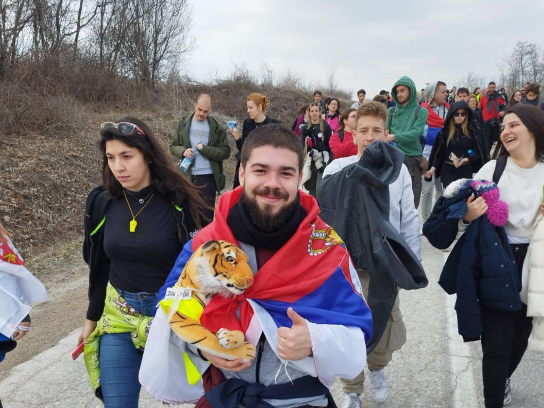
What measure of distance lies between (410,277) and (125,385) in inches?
72.4

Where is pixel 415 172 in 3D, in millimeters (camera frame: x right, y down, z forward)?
(2225, -486, 7194)

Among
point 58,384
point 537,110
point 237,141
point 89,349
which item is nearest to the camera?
point 89,349

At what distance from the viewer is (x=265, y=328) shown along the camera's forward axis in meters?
1.85

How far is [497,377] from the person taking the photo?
3112mm

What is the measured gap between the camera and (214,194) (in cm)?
764

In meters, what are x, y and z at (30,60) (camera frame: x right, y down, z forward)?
(-7.74, -4.58, 14.81)

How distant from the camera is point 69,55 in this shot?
693 inches

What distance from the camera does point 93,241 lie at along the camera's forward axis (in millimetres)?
2915

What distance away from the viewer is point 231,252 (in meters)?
1.82

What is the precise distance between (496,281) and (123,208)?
2.43 metres

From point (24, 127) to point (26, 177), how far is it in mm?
2915

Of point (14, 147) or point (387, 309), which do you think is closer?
point (387, 309)

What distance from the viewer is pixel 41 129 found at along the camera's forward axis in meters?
12.3

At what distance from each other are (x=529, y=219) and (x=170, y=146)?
213 inches

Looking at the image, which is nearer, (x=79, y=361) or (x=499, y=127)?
(x=79, y=361)

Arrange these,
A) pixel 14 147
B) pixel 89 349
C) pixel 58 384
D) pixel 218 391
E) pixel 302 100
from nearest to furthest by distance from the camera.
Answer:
pixel 218 391, pixel 89 349, pixel 58 384, pixel 14 147, pixel 302 100

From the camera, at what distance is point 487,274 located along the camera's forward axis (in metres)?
3.04

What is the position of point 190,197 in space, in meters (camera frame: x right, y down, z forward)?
(-0.51, -0.04, 2.90)

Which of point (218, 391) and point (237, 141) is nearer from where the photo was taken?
point (218, 391)

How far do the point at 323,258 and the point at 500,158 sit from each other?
203 centimetres

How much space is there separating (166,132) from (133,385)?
14.7 metres

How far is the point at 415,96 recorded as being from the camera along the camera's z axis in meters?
6.84
